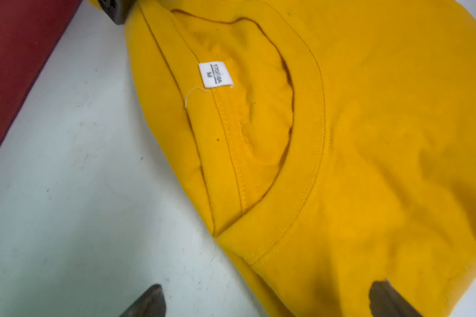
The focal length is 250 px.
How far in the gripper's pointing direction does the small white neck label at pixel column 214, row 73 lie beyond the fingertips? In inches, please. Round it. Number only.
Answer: 3
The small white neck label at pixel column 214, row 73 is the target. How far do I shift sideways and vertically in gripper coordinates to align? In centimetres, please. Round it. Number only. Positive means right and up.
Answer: [-3, 6]
